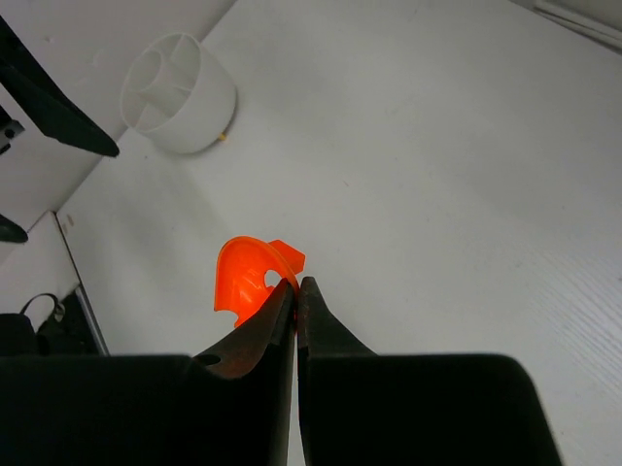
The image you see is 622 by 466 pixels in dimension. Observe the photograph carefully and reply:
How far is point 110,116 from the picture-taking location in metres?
0.655

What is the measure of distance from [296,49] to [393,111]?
19.0cm

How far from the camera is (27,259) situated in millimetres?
710

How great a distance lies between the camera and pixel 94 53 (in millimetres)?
575

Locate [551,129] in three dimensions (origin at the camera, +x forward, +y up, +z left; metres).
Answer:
(0.373, 0.104, -0.234)

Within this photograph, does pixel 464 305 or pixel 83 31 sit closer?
pixel 464 305

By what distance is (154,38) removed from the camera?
0.609 meters

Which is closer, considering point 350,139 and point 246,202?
point 350,139

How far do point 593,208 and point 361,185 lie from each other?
0.741 feet

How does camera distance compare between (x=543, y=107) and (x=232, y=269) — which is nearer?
(x=232, y=269)

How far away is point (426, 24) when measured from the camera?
46.1 centimetres

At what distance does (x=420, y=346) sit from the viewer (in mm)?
379

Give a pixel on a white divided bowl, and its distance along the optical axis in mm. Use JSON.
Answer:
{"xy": [209, 111], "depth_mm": 511}

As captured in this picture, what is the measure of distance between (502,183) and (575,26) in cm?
17.8

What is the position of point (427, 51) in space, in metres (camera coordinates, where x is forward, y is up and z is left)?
(0.453, 0.219, -0.136)

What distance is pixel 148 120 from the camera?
52.1cm

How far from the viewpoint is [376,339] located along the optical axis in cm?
39.9

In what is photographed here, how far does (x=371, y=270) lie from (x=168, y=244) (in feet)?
1.025
